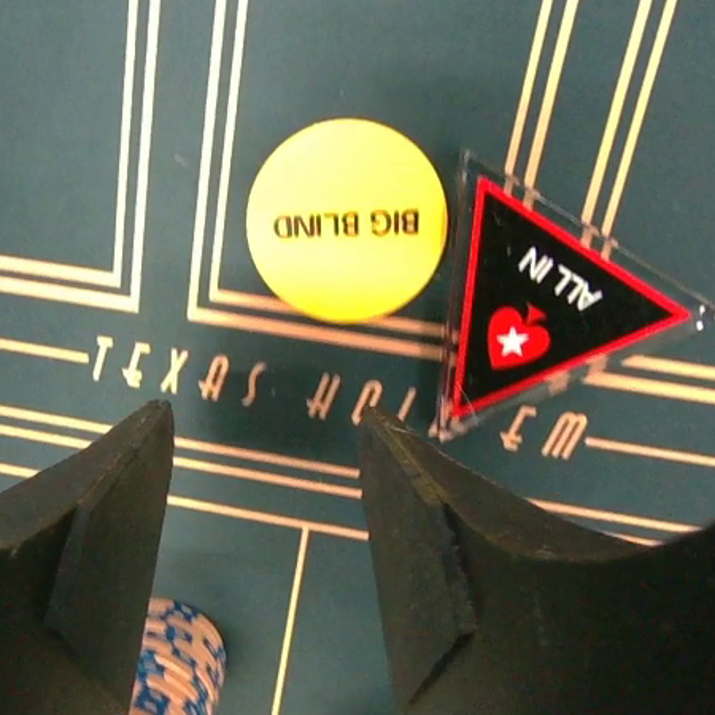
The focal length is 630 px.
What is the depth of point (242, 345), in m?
0.17
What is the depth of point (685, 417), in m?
0.16
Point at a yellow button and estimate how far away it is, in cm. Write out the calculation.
Position in the image: (347, 213)
Endpoints: (347, 119), (347, 323)
Size in pixels = 323 - 119 = 204 px
Real size: about 4.8 cm
Distance from the camera = focal length * real size / size in pixels = 630 * 4.8 / 204 = 14.8 cm
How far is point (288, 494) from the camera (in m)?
0.18
